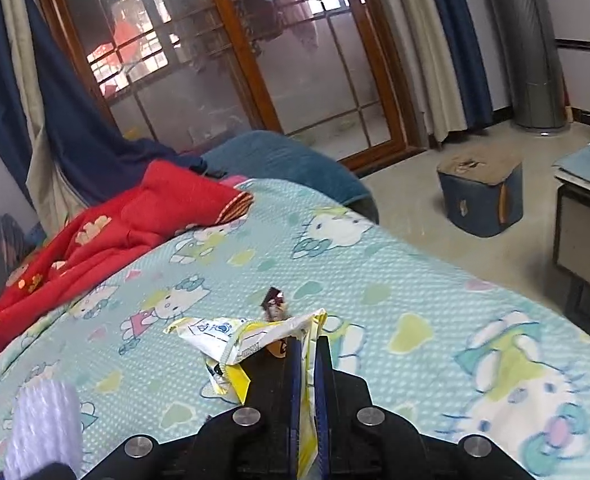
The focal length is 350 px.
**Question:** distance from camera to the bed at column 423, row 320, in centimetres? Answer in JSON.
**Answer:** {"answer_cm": 23.8}

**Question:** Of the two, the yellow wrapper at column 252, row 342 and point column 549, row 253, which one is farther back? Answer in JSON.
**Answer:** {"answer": "point column 549, row 253"}

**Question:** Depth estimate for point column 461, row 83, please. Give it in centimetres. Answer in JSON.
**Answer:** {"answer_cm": 168.7}

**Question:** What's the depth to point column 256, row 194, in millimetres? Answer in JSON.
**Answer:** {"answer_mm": 544}

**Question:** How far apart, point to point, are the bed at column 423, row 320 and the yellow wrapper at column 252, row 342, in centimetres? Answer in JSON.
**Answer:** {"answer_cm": 15.0}

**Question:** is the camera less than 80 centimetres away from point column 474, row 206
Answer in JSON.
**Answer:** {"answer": false}

